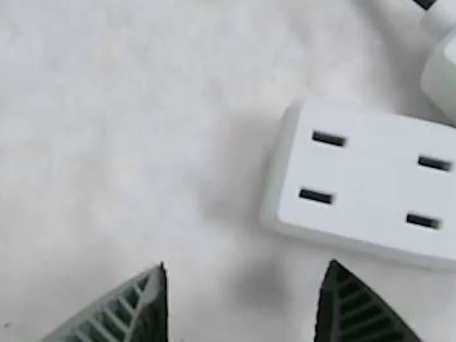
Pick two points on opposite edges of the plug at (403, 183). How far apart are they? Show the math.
True size ≈ 2.8 cm
Edge pixels: (388, 255), (418, 120)
Size in the image = √((418 - 388)² + (255 - 120)²) = 138 px
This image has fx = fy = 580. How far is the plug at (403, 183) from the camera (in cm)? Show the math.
Distance from the camera = focal length · true size / size in the image = 580 · 2.8 / 138 = 11.8 cm
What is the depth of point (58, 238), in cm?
14.9
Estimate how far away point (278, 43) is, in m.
0.15
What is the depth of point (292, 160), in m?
0.12
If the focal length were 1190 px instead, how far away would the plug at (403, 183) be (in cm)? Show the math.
Distance from the camera = focal length · true size / size in the image = 1190 · 2.8 / 138 = 24.1 cm
